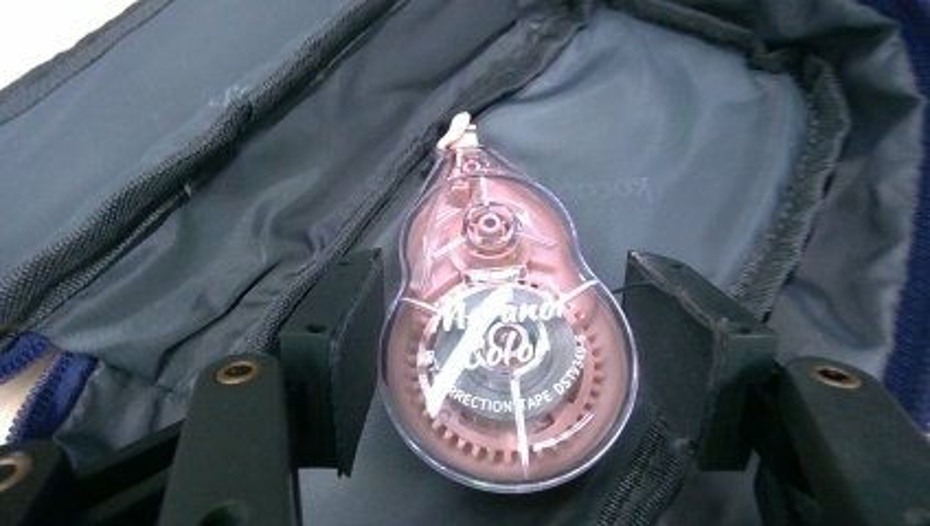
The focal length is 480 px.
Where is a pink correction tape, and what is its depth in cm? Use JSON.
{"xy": [507, 356], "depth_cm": 7.8}
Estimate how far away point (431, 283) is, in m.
0.087
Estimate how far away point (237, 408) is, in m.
0.060
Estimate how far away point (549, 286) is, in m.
0.086
